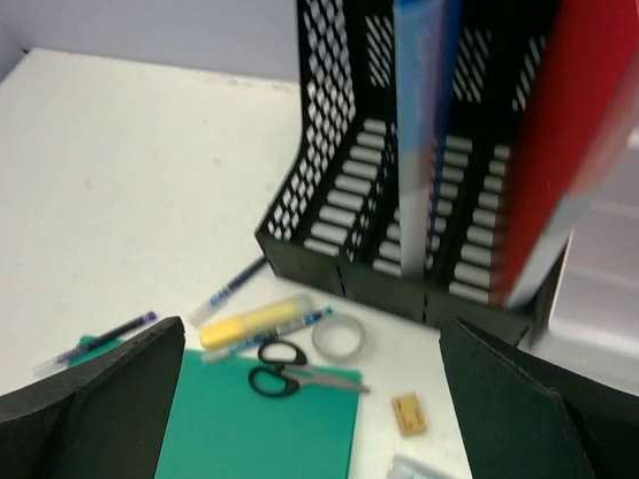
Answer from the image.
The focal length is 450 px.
### If the blue folder at (420, 129) stays put, which way does the yellow highlighter at (248, 322) go to reach it, right or left?
right

### The file holder at (334, 210) is where the red folder at (570, 129) needs to go. Does it have to move closer to the camera or farther from the camera?
farther

### For the tape roll at (340, 339), the stationary target, which direction must the red folder at (570, 129) be moved horizontally in the image?
left

### If the robot picked up the green folder at (253, 463), would it need to carry it left or right to reach the red folder at (570, 129)?
right

### To place the file holder at (334, 210) at the red folder at (570, 129), which direction across the image would it travel, left or right?
right

### If someone slid the green folder at (253, 463) over to the red folder at (570, 129), would it travel up or down in the frame?
up

### With the blue folder at (420, 129) as the fixed target, is the tape roll at (340, 339) moved down or up in the image?
up

### To be placed on the file holder at (334, 210), does the blue folder at (420, 129) have to go down or up in the frame?
down

